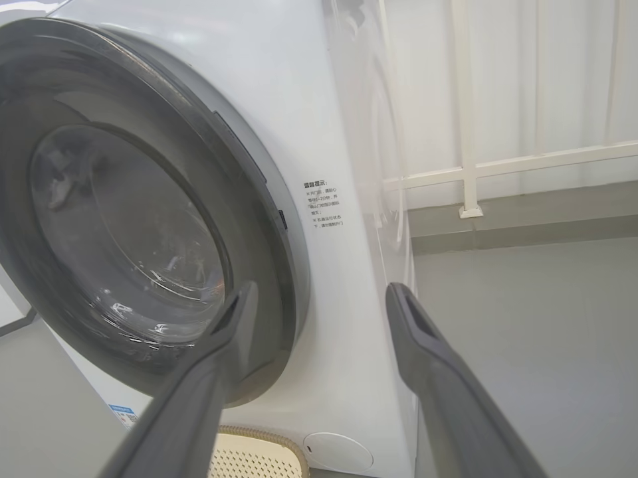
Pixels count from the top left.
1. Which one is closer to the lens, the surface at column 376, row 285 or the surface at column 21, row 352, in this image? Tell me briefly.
That would be the surface at column 376, row 285.
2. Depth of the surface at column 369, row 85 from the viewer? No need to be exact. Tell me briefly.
That's 41cm.
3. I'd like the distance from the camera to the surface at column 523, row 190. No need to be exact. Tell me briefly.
Somewhere near 121cm.
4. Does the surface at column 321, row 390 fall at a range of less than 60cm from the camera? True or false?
true
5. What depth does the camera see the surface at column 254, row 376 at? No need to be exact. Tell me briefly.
About 36cm.
